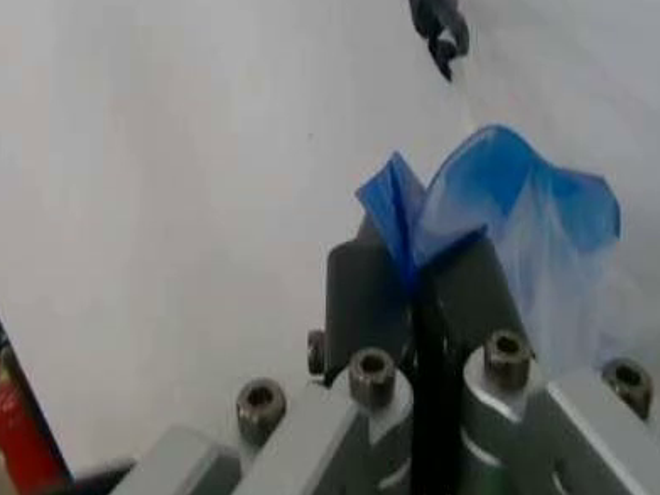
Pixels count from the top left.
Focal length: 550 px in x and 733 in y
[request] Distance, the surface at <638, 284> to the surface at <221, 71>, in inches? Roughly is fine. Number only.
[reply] 13
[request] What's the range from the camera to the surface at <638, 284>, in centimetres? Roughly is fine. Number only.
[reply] 32
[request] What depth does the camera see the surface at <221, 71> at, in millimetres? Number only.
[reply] 441
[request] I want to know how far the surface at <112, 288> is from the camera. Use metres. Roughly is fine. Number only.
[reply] 0.64
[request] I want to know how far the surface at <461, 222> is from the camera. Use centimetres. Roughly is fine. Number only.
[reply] 13
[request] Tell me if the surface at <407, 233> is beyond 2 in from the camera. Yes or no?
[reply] Yes
